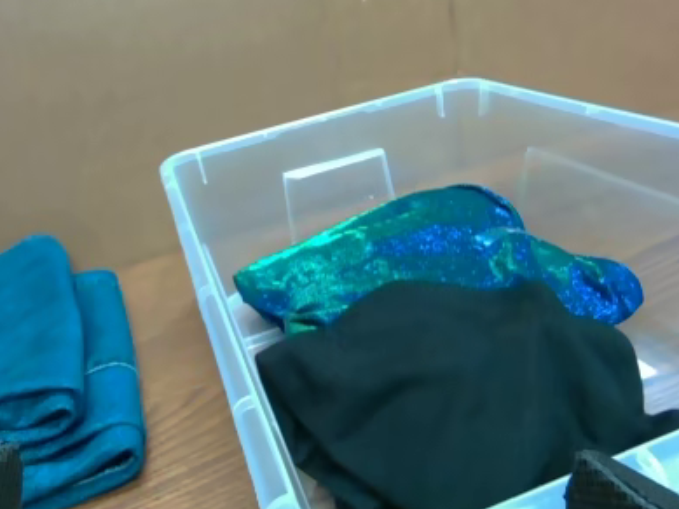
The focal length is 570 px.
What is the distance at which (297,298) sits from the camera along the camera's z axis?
0.388 metres

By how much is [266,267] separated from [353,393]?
0.602 ft

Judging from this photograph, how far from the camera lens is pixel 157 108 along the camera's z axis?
0.546 meters

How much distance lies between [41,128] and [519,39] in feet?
1.697

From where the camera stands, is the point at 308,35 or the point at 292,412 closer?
the point at 292,412

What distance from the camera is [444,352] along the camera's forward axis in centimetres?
27.5

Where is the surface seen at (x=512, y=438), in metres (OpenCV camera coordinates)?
(0.071, 0.076, 0.237)

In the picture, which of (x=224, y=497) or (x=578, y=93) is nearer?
(x=224, y=497)

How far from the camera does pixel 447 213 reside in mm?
438

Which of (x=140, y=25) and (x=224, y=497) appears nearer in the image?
(x=224, y=497)

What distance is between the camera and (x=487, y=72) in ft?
2.166

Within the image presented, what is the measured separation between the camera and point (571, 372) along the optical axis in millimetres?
267

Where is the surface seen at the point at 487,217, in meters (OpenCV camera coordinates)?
(0.110, -0.028, 0.435)

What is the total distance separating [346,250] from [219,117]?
0.238 meters

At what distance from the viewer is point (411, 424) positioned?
249 mm

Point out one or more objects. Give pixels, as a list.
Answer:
- container (212, 255)

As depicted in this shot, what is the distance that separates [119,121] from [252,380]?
17.16 inches

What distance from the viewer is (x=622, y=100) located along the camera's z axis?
74.3cm
